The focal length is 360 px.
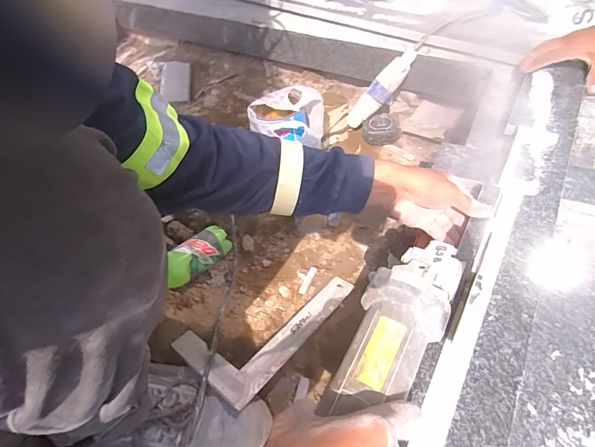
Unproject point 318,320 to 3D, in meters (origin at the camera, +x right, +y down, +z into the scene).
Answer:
(0.033, 0.146, 0.547)

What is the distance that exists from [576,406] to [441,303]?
0.18 m

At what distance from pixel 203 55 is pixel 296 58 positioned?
35.1 cm

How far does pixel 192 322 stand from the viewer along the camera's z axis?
555 millimetres

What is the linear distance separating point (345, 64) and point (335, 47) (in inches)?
1.94

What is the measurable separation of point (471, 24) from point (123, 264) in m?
0.91

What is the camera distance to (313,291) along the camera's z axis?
60.9 cm

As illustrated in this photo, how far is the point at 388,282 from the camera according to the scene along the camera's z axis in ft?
1.01

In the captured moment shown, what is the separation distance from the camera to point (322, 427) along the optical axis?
0.23 m

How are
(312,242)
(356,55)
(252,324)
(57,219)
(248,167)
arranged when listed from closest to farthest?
(57,219) → (248,167) → (252,324) → (312,242) → (356,55)

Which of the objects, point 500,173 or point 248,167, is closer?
point 248,167

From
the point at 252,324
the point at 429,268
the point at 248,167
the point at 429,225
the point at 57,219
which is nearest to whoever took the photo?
the point at 57,219

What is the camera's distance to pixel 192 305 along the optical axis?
1.909 ft

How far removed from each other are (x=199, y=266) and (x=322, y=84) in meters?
0.63

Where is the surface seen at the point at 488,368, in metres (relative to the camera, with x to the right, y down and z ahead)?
(0.173, 0.132, 0.323)

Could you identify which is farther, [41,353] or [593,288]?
[593,288]

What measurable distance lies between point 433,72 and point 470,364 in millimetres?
650

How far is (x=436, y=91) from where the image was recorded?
2.639ft

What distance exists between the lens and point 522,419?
1.077ft

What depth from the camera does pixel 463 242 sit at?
408mm

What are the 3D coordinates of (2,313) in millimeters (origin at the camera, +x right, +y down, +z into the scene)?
(-97, 30, 124)

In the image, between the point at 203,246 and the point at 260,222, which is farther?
the point at 260,222

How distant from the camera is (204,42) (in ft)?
3.52
